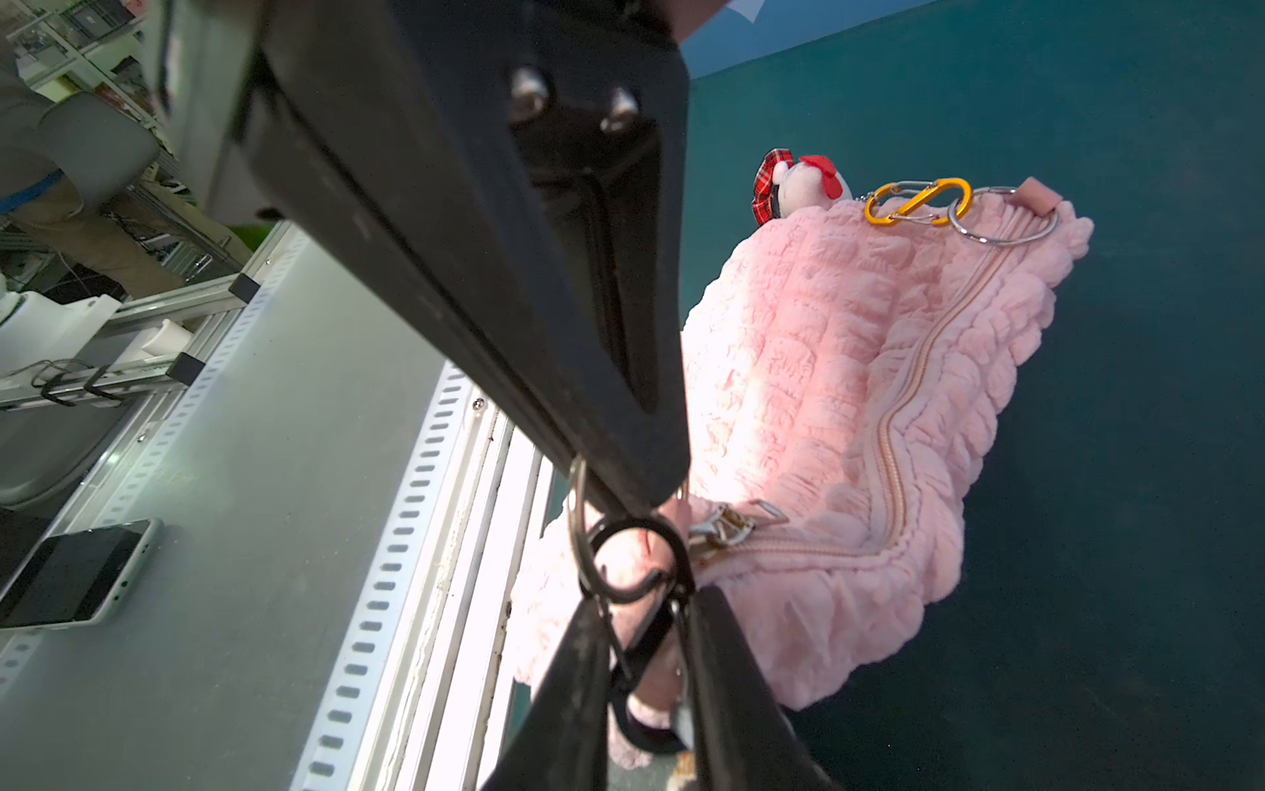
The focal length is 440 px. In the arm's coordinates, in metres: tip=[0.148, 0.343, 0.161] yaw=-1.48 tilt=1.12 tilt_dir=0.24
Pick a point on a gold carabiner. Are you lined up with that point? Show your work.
Gold carabiner: pixel (889, 221)
Spot straight below the gripper: (655, 634)
Offset right in the image ~ 0.104 m
Offset up in the image ~ 0.166 m
Image right, in the arm's axes = (cos(yaw), sin(yaw)) = (cos(-1.48), sin(-1.48)) = (0.091, -0.996)
Image up, in the arm's axes = (-sin(yaw), cos(yaw)) = (0.996, 0.091)
Move = offset right * image right + offset up * image up = 0.104 * (0.091, -0.996) + 0.166 * (0.996, 0.091) = (0.175, -0.088) m
Target = tip + move = (0.148, 0.343) + (0.175, -0.088) = (0.323, 0.255) m
Distance to move = sqrt(0.175**2 + (-0.088)**2) = 0.196 m
Lined up (within 0.02 m)? 0.196 >= 0.02, so no
